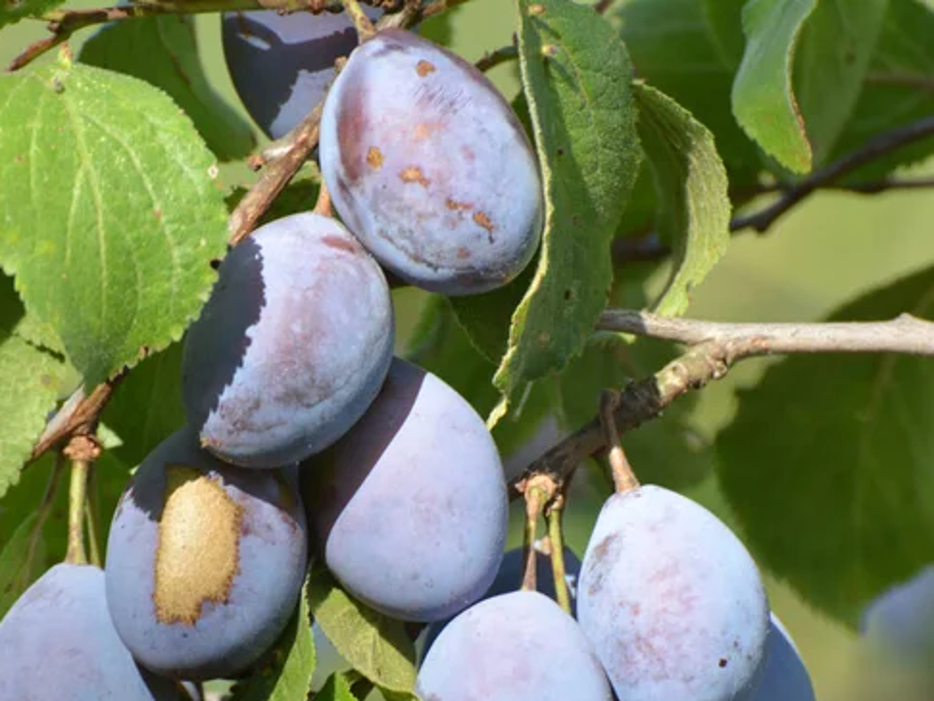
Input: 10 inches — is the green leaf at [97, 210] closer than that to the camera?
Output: Nope
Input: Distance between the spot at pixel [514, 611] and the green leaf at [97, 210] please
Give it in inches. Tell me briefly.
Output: roughly 3.6 inches
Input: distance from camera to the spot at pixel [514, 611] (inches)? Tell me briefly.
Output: Maybe 16.1 inches.
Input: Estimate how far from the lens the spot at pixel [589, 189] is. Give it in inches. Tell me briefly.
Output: About 16.3 inches.
